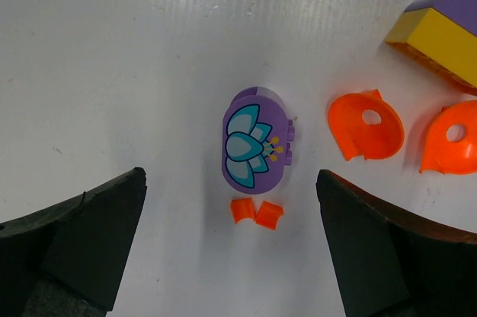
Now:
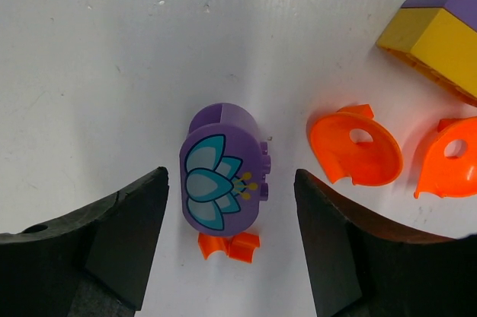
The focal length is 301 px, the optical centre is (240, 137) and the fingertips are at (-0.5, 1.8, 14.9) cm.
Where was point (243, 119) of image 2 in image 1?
[274, 96]
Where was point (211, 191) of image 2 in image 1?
[246, 152]
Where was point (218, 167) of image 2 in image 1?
[253, 132]
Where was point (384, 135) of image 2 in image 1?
[390, 114]
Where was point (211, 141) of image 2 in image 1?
[248, 110]
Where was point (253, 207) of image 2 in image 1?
[278, 169]
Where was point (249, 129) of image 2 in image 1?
[278, 102]
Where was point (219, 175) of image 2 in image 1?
[252, 138]
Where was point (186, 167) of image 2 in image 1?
[227, 130]
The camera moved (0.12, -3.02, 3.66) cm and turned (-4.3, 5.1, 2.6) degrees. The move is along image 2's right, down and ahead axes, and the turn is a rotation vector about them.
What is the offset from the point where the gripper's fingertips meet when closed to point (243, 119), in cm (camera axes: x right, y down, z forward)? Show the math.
In image 1: (274, 96)
Lens distortion: small
Corrected for the turn = (274, 96) rotated by (4.3, -5.1, -2.6) degrees = (245, 72)
Shift in y = 72 − 119 = -47 px
Pixels from centre = 72 − 137 = -65 px
Depth = (focal length × move down − pixels from centre × move ahead) / shift = (301 × (-3.02) − (-65) × 3.66) / (-47) = (-909.02 − (-237.9)) / (-47) = -671.12 / (-47) = 14.3 cm
Right of the camera = (x − centre x) × depth / focal length = (243 − 240) × 14.3 / 301 = 0.1 cm
Down from the camera = (y − centre y) × depth / focal length = (119 − 137) × 14.3 / 301 = -0.9 cm
From the fingertips = (right, down, depth) − fingertips = (0.1, -0.9, 14.3) − (-0.5, 1.8, 14.9) = (0.6, -2.7, -0.6) cm
Between the fingers? no
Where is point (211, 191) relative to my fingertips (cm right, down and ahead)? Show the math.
In image 1: (246, 152)
Lens distortion: small
Corrected for the turn = (246, 152) rotated by (4.3, -5.1, -2.6) degrees = (219, 130)
Shift in y = 130 − 191 = -61 px
Pixels from centre = 130 − 137 = -7 px
Depth = (focal length × move down − pixels from centre × move ahead) / shift = (301 × (-3.02) − (-7) × 3.66) / (-61) = (-909.02 − (-25.62)) / (-61) = -883.4 / (-61) = 14.5 cm
Right of the camera = (x − centre x) × depth / focal length = (211 − 240) × 14.5 / 301 = -1.4 cm
Down from the camera = (y − centre y) × depth / focal length = (191 − 137) × 14.5 / 301 = 2.6 cm
From the fingertips = (right, down, depth) − fingertips = (-1.4, 2.6, 14.5) − (-0.5, 1.8, 14.9) = (-0.9, 0.8, -0.4) cm
Between the fingers? yes
